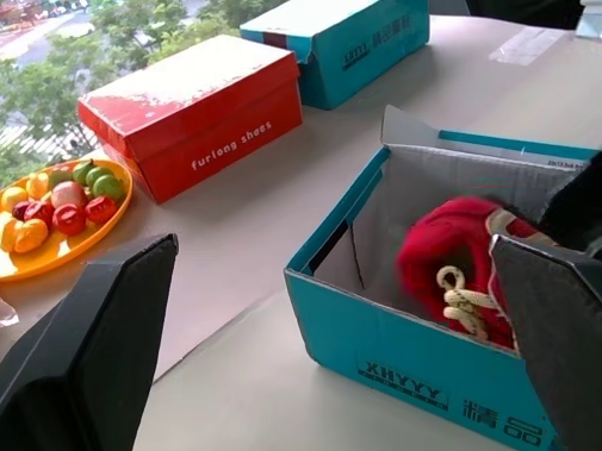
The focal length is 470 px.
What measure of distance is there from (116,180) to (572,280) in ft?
1.615

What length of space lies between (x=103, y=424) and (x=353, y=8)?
555 mm

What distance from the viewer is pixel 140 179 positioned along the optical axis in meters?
0.493

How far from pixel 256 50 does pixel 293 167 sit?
0.470 ft

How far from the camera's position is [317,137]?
0.533 metres

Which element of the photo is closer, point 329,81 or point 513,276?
point 513,276

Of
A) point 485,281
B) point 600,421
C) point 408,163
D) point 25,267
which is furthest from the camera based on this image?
point 25,267

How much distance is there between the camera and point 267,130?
53.3 cm

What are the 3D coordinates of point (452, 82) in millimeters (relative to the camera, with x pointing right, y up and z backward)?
(181, 172, -566)

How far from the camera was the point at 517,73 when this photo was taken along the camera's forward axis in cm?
55.5

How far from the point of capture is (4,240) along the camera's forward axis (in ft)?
1.537

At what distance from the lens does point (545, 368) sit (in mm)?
84

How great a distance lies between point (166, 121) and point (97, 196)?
0.113 m

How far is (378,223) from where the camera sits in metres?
0.319

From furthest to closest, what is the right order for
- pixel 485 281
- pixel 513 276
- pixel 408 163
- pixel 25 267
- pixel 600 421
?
pixel 25 267 > pixel 408 163 > pixel 485 281 > pixel 513 276 > pixel 600 421

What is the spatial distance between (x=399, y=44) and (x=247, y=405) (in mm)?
499

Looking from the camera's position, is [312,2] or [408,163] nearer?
[408,163]

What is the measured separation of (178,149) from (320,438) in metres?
0.322

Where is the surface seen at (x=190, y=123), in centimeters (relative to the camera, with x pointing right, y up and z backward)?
(-11.1, 10.3, -47.2)

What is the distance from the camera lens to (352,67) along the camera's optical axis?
56.8 cm

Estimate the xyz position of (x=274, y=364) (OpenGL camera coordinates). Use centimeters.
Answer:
(-1.7, -9.1, -30.8)

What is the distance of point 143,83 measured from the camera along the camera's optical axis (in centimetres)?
52.3

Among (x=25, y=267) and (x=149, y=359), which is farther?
(x=25, y=267)
